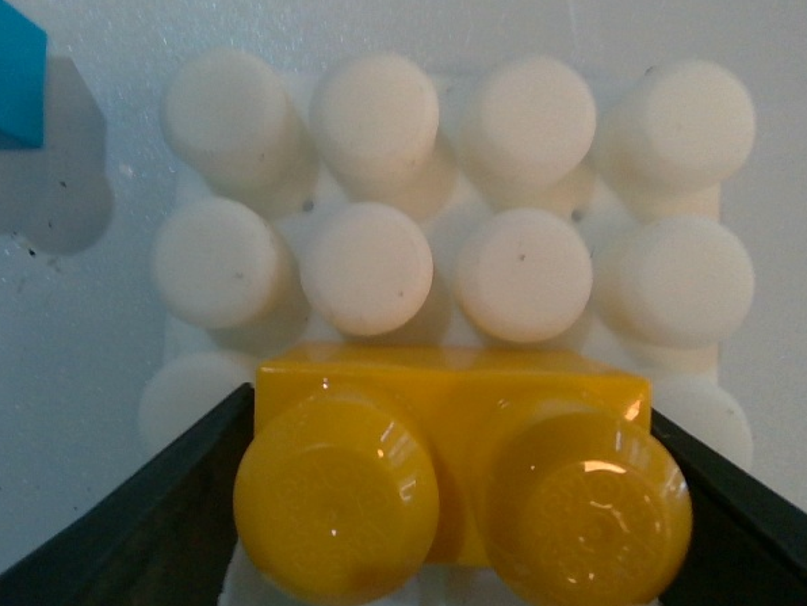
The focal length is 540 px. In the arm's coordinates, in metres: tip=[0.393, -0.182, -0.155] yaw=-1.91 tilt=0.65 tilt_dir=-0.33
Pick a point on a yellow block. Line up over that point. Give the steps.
Yellow block: pixel (458, 486)
Going straight down, the gripper lands at: (429, 411)
Error right in the picture ≈ 0.002 m
Error up in the picture ≈ -0.009 m
Picture right, in the arm's axes = (cos(yaw), sin(yaw)) = (cos(-1.91), sin(-1.91)) = (-0.333, -0.943)
Picture up, in the arm's axes = (-sin(yaw), cos(yaw)) = (0.943, -0.333)
Move = error right * picture right + error up * picture up = 0.002 * (-0.333, -0.943) + (-0.009) * (0.943, -0.333) = (-0.009, 0.001) m
Target = tip + move = (0.393, -0.182) + (-0.009, 0.001) = (0.384, -0.181) m
Length of the move = sqrt((-0.009)^2 + 0.001^2) = 0.009 m
Lined up already (within 0.02 m)? 0.009 < 0.02, so yes
